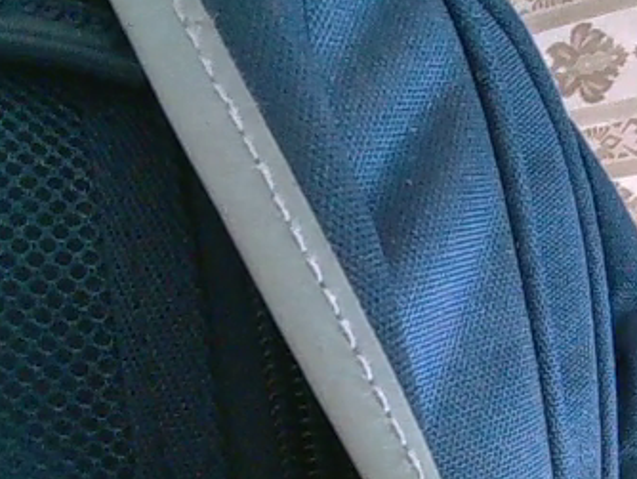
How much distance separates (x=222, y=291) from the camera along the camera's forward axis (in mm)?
100

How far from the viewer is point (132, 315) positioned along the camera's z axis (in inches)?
3.88

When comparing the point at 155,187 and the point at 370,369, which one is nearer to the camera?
the point at 370,369

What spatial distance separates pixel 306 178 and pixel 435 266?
0.029 m

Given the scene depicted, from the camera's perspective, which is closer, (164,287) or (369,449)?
(369,449)

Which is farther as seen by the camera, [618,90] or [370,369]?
[618,90]

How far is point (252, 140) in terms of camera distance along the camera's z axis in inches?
3.16

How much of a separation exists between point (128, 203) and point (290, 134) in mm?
25

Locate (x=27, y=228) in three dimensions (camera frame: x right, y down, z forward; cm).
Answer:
(-3.5, -0.1, 9.8)

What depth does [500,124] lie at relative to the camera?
13.0 cm

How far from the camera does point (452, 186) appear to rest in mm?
118

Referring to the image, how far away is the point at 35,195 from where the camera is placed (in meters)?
0.099

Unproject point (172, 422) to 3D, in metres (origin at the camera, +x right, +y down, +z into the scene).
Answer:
(-0.018, 0.023, 0.097)

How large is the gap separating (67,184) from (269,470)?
44 mm

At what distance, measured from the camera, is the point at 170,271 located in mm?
101

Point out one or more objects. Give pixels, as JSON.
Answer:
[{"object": "bag", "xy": [491, 172]}]

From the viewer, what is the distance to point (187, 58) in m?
0.083

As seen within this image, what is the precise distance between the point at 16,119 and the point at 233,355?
4.1 cm
